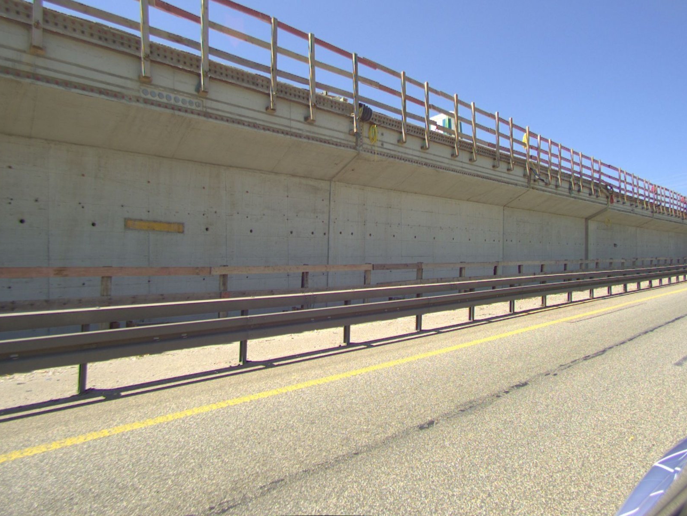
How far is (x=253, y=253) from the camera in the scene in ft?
33.9

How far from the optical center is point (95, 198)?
26.1 feet

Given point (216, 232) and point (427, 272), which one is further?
point (427, 272)

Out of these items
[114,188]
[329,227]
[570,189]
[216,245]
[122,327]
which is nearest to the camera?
[122,327]

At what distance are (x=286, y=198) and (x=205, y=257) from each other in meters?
2.67

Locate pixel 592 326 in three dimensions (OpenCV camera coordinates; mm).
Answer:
(5197, 1365, 9149)

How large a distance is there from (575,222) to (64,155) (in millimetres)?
24435

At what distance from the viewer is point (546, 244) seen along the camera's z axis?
21.6 metres

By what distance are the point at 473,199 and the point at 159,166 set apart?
12176mm

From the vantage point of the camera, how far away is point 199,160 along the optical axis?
368 inches

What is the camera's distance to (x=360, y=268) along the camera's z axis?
1062cm

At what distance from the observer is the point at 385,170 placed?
41.4 feet

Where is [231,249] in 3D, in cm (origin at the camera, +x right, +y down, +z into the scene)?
(-264, -20, 994)

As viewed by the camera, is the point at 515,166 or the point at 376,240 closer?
the point at 376,240

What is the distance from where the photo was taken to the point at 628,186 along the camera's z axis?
1045 inches

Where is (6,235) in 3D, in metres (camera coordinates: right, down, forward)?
(-5.76, -0.37, 7.04)

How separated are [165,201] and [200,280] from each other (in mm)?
1797

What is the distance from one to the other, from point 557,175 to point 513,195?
131 inches

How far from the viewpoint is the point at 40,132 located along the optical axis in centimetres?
724

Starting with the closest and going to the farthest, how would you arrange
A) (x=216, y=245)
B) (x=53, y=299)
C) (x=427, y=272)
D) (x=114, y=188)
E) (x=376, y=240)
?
(x=53, y=299) → (x=114, y=188) → (x=216, y=245) → (x=376, y=240) → (x=427, y=272)

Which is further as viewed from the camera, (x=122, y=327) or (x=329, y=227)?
(x=329, y=227)

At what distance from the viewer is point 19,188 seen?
23.5ft

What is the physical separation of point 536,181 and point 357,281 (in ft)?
33.5
